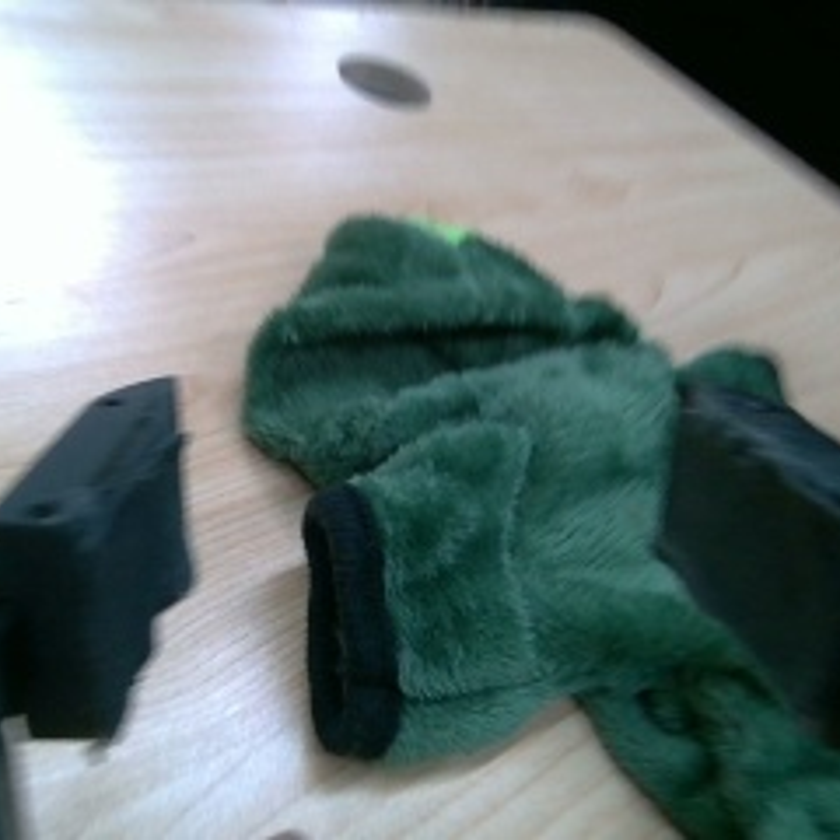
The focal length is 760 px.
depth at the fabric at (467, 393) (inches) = 7.4
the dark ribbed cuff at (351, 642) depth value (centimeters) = 15.0
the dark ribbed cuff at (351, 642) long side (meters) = 0.054
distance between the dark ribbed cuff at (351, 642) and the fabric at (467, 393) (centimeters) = 7.0
